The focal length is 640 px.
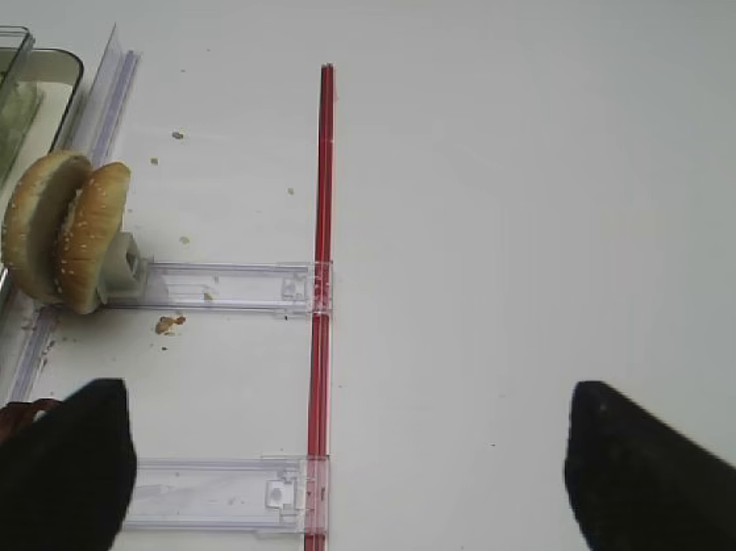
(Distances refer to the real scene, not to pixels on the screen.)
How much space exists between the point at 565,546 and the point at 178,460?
0.670 ft

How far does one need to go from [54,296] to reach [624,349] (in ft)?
1.065

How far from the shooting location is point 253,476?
1.128ft

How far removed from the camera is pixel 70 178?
1.112 feet

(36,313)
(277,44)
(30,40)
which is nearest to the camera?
(36,313)

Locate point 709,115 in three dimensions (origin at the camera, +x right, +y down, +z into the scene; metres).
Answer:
(0.256, -0.121, 0.490)

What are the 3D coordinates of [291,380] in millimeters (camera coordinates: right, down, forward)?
(-44, 60, 370)

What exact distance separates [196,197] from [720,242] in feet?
1.133

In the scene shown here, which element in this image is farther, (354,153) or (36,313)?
(354,153)

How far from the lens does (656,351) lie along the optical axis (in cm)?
38.4

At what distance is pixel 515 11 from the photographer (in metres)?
0.547

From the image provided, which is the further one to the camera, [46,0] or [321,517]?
[46,0]

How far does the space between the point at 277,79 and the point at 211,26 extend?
0.276 feet

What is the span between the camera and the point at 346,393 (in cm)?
36.6

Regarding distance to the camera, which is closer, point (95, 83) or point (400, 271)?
point (400, 271)

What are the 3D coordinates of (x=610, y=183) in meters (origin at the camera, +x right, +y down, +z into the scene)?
(0.167, -0.064, 0.448)

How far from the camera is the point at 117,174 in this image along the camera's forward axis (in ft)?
1.092

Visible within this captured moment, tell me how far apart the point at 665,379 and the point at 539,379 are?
7.2 centimetres

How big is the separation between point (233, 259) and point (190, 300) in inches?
1.47

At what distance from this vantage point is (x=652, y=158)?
18.21 inches

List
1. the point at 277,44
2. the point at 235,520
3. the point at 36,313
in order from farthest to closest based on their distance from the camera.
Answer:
the point at 277,44
the point at 36,313
the point at 235,520

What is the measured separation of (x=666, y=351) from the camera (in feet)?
1.260

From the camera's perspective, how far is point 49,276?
0.342m
